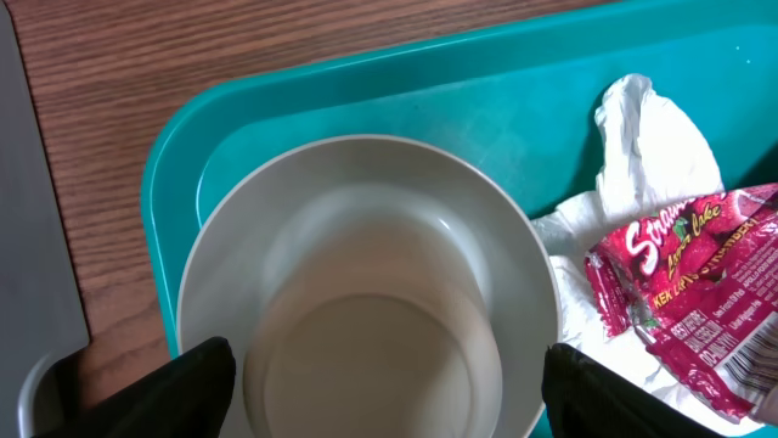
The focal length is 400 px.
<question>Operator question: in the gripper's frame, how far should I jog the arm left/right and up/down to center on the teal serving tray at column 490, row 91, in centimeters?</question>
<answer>right: 4.2 cm, up: 4.8 cm</answer>
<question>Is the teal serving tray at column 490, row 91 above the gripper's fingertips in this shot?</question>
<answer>yes</answer>
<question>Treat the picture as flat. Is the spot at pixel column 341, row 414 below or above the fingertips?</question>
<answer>below</answer>
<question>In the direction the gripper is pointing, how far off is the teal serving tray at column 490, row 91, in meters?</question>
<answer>about 0.100 m</answer>
